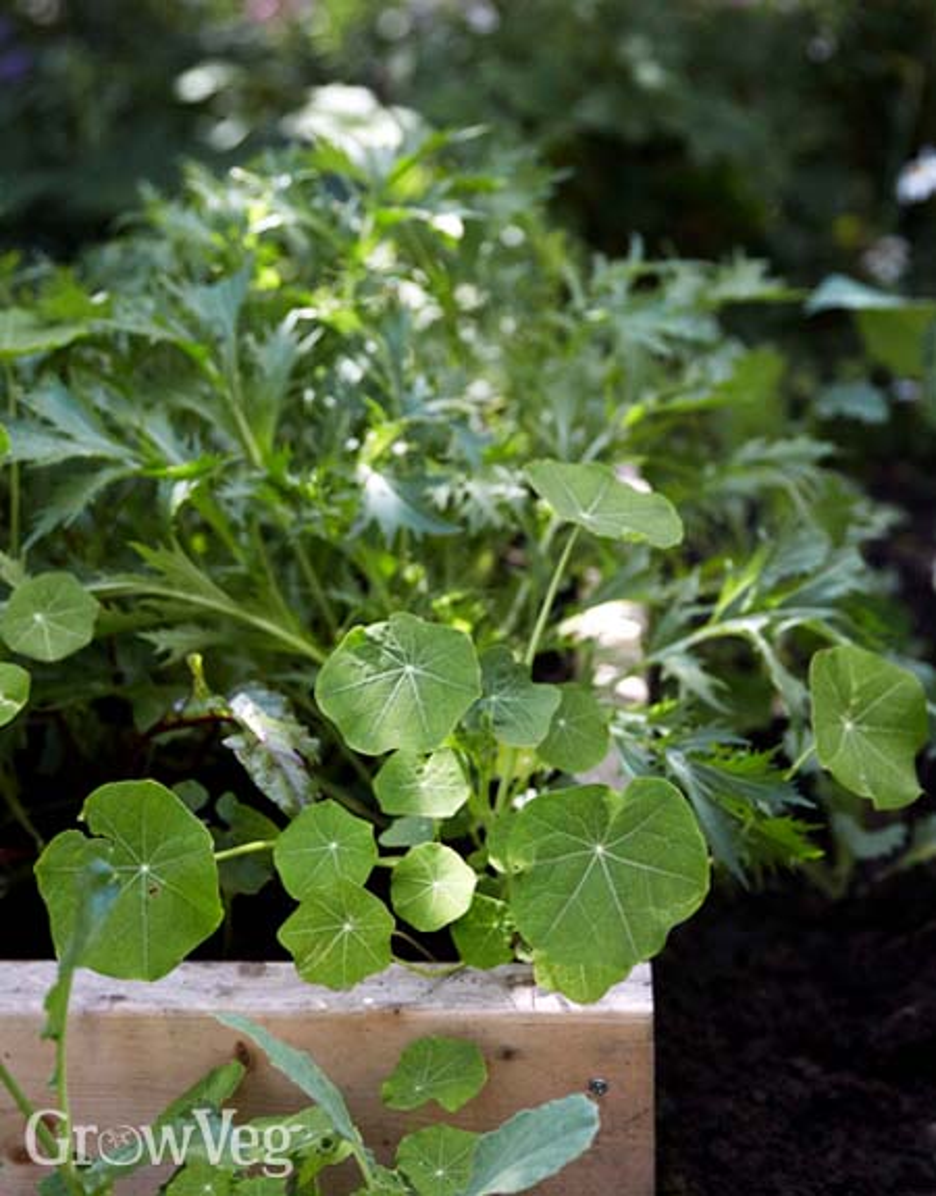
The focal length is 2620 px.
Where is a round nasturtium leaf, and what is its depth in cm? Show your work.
Pixel: (144, 878)
Edge pixels: (125, 781), (148, 978)
Span in pixels = √((148 - 125)² + (978 - 781)²) = 198 px
Physical span ≈ 6.4 cm
Distance from the camera = focal length × physical span / span in pixels = 2620 × 6.4 / 198 = 84.7 cm
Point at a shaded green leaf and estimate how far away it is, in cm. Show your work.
Pixel: (398, 685)
Edge pixels: (321, 706), (477, 662)
Span in pixels = √((477 - 321)² + (706 - 662)²) = 162 px
Physical span ≈ 5.4 cm
Distance from the camera = focal length × physical span / span in pixels = 2620 × 5.4 / 162 = 87.3 cm
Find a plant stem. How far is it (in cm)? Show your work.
Pixel: (533, 656)
Edge pixels: (496, 812), (575, 527)
Span in pixels = √((575 - 496)² + (812 - 527)²) = 296 px
Physical span ≈ 10.3 cm
Distance from the camera = focal length × physical span / span in pixels = 2620 × 10.3 / 296 = 91.2 cm
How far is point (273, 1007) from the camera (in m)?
0.863
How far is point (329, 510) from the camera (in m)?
0.983
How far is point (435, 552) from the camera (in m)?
1.089
